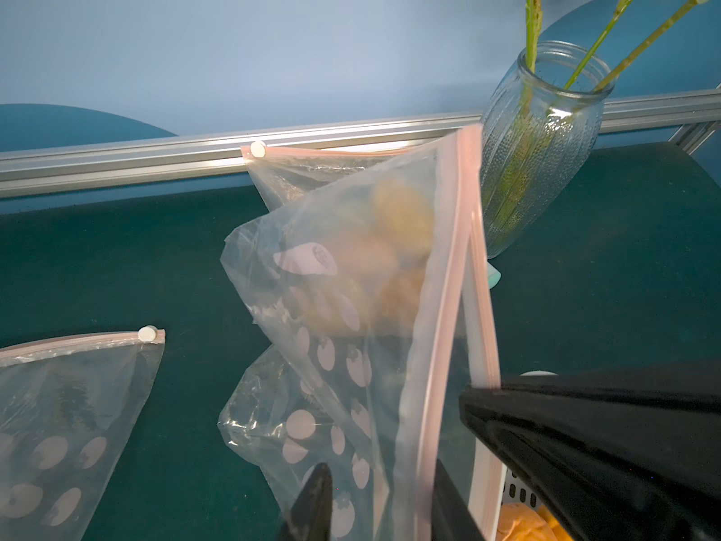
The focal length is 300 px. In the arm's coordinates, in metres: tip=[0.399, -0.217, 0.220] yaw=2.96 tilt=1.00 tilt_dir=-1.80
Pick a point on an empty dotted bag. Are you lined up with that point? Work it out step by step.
Empty dotted bag: pixel (44, 412)
Spot straight below the gripper: (361, 473)
Error right in the image ≈ -0.274 m
Error up in the image ≈ 0.044 m
Image right, in the arm's axes = (cos(yaw), sin(yaw)) = (cos(2.96), sin(2.96)) = (-0.984, 0.181)
Image up, in the arm's axes = (-sin(yaw), cos(yaw)) = (-0.181, -0.984)
Move = error right × image right + error up × image up = -0.274 × (-0.984, 0.181) + 0.044 × (-0.181, -0.984) = (0.262, -0.093) m
New position = tip + move = (0.399, -0.217) + (0.262, -0.093) = (0.661, -0.310) m
Distance to move = √(0.262² + (-0.093)²) = 0.278 m
Lined up (within 0.02 m)? 0.278 ≥ 0.02, so no
